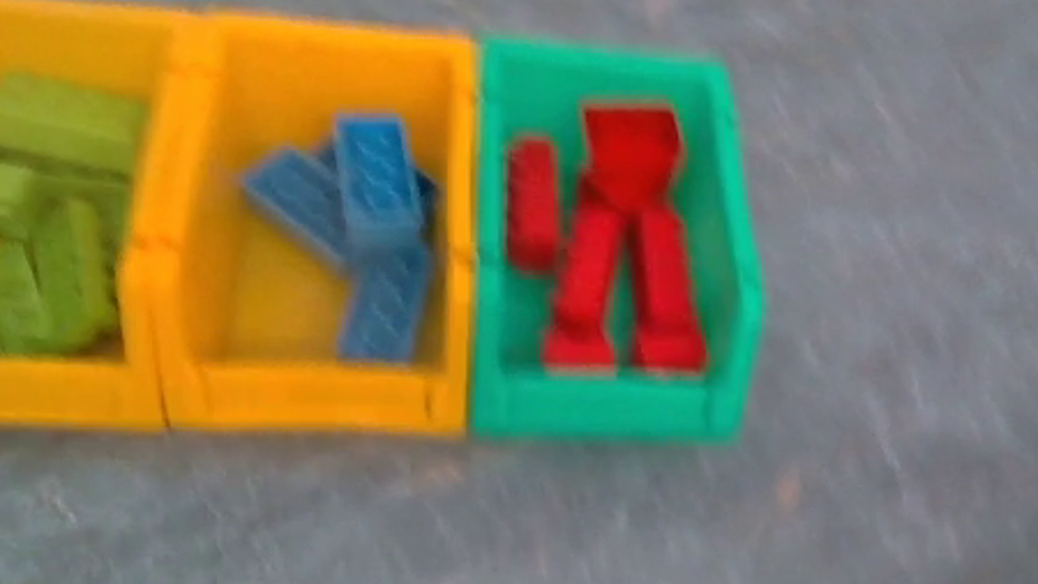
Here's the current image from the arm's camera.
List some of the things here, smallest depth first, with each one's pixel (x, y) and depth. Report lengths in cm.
1. green toy block: [74, 289]; 39.3 cm
2. red toy block: [563, 347]; 41.1 cm
3. blue toy block: [381, 201]; 41.2 cm
4. blue toy block: [390, 292]; 41.7 cm
5. yellow plastic bin: [247, 322]; 42.0 cm
6. red toy block: [667, 352]; 42.2 cm
7. red toy block: [584, 280]; 43.0 cm
8. blue toy block: [291, 188]; 43.0 cm
9. green plastic bin: [527, 86]; 43.8 cm
10. red toy block: [660, 268]; 44.2 cm
11. red toy block: [533, 206]; 44.3 cm
12. red toy block: [635, 151]; 44.5 cm

